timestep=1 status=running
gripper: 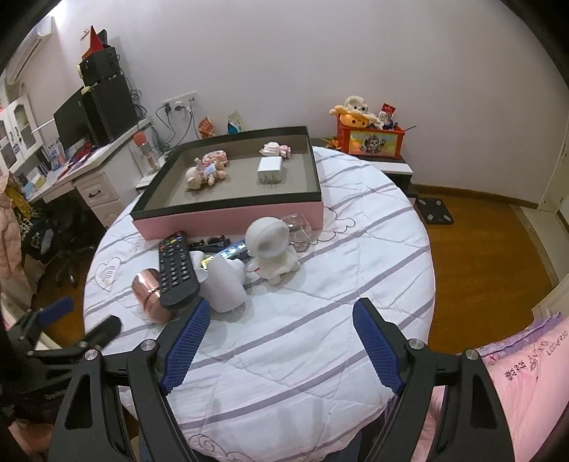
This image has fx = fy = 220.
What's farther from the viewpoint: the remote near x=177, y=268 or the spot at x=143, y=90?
That's the spot at x=143, y=90.
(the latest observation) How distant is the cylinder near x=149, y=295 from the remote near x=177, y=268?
Best guess: 4.4 cm.
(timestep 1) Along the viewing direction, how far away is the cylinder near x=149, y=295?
Somewhere near 20.1 cm.
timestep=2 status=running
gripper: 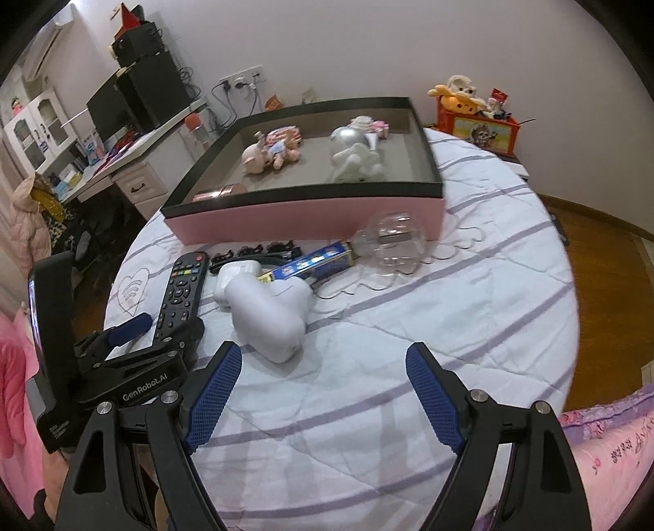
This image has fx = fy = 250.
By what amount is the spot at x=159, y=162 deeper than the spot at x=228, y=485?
Estimated 69.7 cm.
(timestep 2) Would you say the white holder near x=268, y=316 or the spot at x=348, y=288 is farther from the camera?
Probably the spot at x=348, y=288.
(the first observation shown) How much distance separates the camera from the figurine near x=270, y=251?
About 21.3 cm.
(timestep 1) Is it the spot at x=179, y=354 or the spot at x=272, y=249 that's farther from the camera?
the spot at x=272, y=249
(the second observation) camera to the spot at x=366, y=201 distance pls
Roughly 18.3 cm from the viewpoint.
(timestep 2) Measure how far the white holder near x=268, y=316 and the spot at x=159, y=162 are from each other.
About 107.5 cm, straight-line.
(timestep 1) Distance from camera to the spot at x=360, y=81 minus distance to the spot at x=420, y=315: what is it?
68.5 cm behind.
